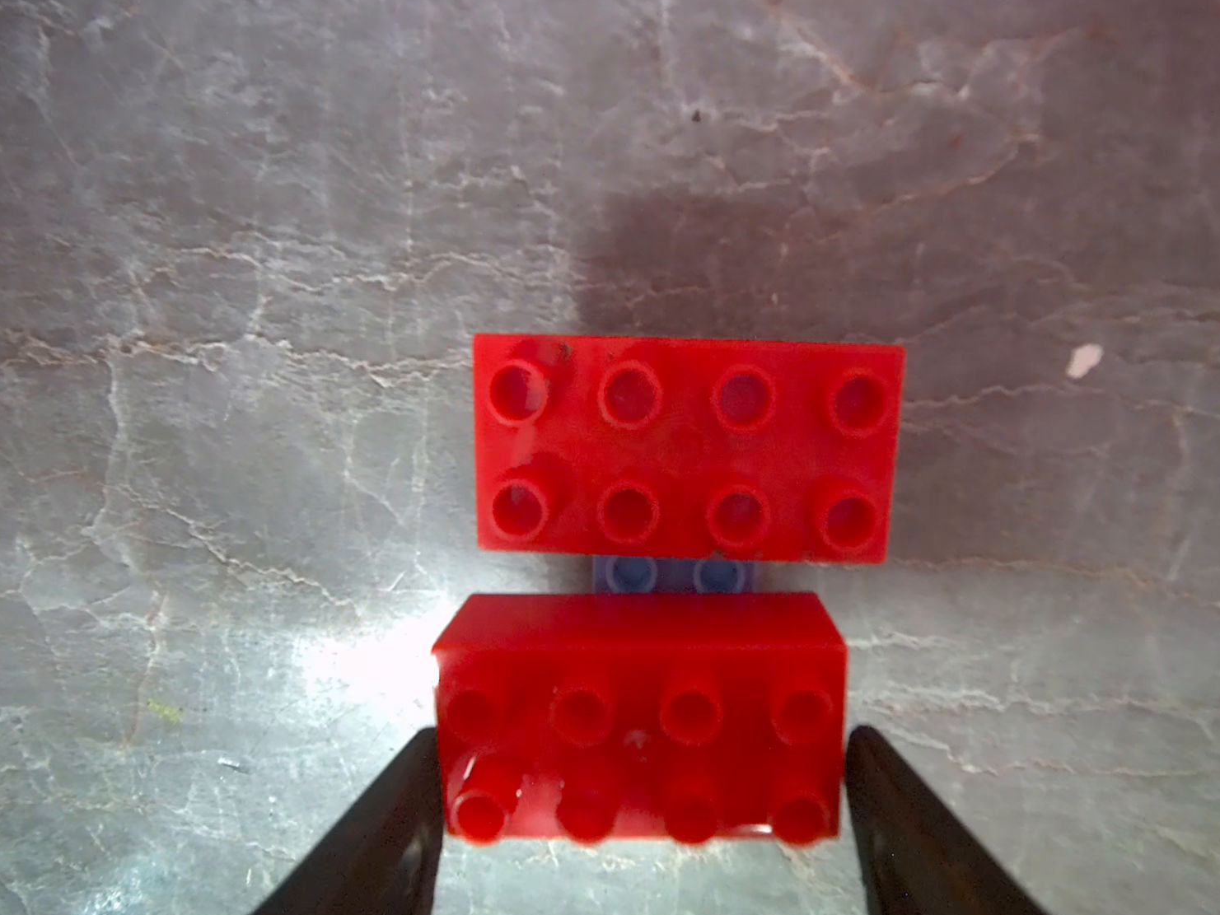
Let me know the length of the free red brick at (x=688, y=449).
[A] 6.2cm
[B] 3.5cm
A
Depth reading at the flanked red brick at (x=638, y=651)?
[A] 6.0cm
[B] 8.7cm
B
I'm about to grab the free red brick at (x=688, y=449). How wide is it?
[A] 3.0cm
[B] 4.6cm
A
